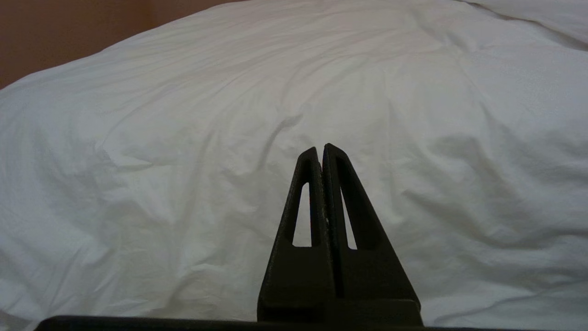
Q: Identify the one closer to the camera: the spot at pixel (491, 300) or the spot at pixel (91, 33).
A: spot at pixel (491, 300)
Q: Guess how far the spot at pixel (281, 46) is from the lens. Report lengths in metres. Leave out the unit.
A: 0.701
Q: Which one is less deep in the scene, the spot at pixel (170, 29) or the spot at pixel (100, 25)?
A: spot at pixel (170, 29)
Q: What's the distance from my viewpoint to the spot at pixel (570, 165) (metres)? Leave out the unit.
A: 0.392
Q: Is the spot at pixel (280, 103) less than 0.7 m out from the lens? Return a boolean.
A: True
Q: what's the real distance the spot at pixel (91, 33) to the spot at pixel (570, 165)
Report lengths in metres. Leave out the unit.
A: 2.337
